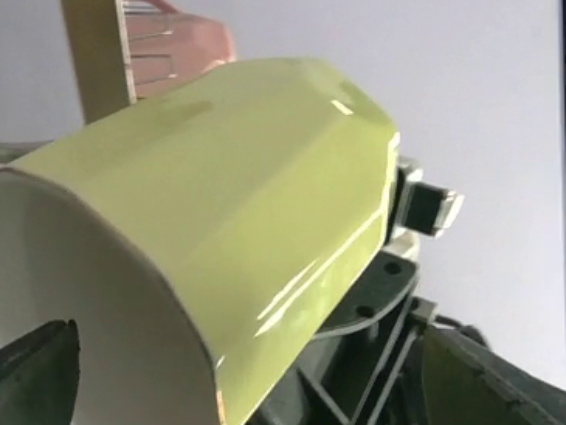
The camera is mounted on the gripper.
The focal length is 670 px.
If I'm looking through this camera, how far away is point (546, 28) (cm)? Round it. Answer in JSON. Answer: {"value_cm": 88}
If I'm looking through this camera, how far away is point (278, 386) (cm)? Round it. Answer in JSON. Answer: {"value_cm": 23}
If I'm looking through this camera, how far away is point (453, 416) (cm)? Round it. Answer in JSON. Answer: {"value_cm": 12}
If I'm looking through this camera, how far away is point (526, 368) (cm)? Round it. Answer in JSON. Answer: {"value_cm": 94}
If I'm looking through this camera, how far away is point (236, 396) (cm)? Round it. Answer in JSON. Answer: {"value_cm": 14}
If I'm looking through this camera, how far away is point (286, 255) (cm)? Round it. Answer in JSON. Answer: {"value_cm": 15}
